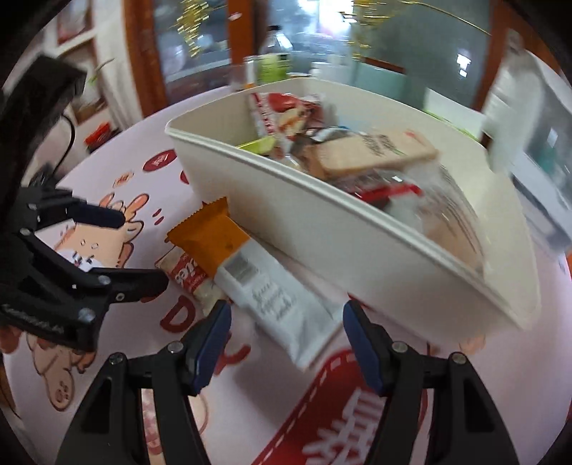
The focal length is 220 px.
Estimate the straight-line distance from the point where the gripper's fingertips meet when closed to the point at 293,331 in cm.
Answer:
1.6

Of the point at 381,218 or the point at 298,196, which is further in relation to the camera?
the point at 298,196

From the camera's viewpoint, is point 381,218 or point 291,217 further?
point 291,217

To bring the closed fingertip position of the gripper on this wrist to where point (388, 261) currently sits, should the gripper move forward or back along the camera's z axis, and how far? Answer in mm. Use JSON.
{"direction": "back", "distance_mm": 27}

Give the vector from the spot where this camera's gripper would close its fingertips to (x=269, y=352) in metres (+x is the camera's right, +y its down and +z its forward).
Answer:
(-0.013, 0.034, 0.004)

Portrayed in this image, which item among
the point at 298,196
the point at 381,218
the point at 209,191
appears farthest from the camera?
the point at 209,191

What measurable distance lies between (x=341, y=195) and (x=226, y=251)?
3.14 inches

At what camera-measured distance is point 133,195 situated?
22.8 centimetres

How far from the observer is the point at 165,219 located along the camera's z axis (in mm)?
202

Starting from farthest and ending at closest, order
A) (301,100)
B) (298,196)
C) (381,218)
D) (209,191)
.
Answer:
(301,100)
(209,191)
(298,196)
(381,218)

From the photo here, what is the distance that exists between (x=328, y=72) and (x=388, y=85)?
12.3cm

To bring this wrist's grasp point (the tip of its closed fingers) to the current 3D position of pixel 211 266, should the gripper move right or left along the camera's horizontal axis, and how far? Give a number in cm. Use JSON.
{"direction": "left", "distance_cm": 5.0}

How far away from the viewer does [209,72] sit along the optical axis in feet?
3.570

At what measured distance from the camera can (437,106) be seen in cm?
27.2

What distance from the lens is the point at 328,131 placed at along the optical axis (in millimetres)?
206

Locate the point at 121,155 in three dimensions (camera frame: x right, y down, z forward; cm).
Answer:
(-31.9, -17.6, 30.6)

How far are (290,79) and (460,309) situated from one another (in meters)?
0.327

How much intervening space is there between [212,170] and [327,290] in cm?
12.5

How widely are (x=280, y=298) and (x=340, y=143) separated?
155mm

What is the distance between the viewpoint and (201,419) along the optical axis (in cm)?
10.2

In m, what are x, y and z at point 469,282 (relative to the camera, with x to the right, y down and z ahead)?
(0.081, 0.016, 0.071)

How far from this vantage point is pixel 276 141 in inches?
7.95

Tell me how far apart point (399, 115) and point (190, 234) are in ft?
0.937

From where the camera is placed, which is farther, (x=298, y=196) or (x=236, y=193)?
(x=236, y=193)

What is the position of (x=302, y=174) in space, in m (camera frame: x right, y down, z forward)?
(0.007, -0.034, 0.101)

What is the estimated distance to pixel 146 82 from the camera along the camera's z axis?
0.733 metres

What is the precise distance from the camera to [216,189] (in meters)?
0.169
